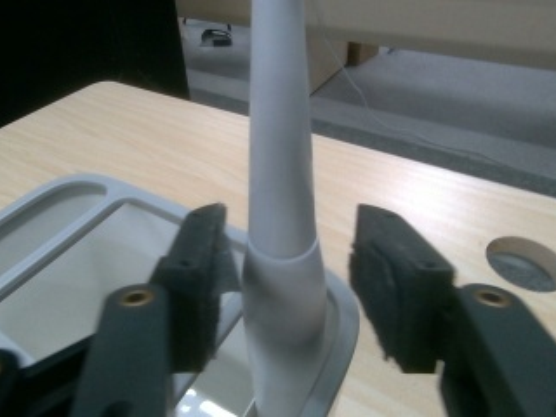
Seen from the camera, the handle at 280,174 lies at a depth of 7.8 centimeters.
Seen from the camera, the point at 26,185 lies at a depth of 34.2 centimeters.
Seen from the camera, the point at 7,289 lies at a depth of 12.4 centimeters.
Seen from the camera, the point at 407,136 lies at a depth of 152.2 centimeters.
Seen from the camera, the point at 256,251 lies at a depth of 8.5 centimeters.
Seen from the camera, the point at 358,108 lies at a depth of 168.8 centimeters.
